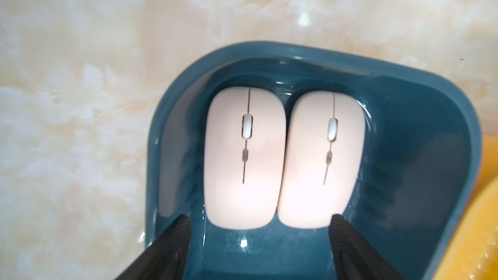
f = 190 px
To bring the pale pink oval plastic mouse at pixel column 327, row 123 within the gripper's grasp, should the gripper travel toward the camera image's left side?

no

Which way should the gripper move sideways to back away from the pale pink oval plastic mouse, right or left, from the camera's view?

left

